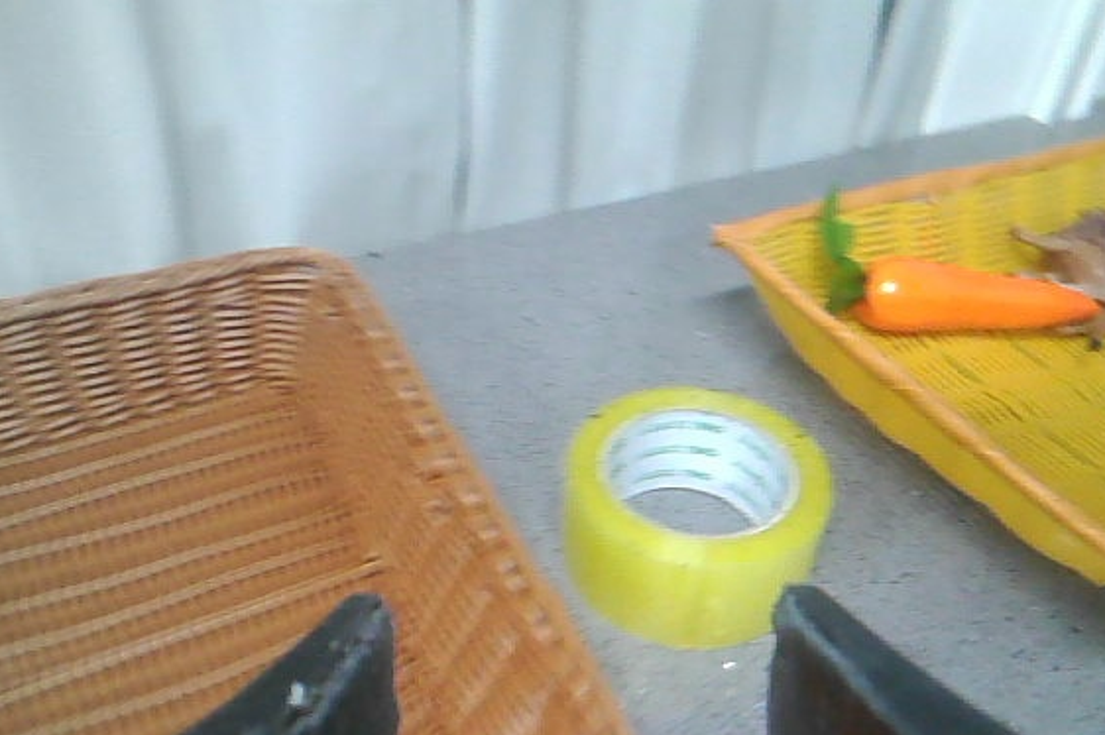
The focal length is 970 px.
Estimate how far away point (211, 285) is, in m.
0.450
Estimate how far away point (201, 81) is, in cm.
51.4
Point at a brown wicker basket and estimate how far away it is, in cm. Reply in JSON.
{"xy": [207, 449], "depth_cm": 43.9}
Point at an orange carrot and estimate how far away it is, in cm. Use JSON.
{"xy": [915, 295], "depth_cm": 52.5}
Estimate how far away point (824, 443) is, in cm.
49.3
